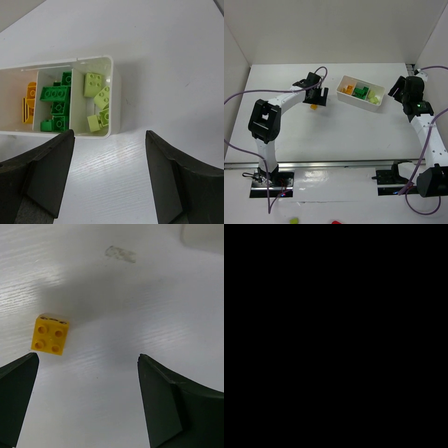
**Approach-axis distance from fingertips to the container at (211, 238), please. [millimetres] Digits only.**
108

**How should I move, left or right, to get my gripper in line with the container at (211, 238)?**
right

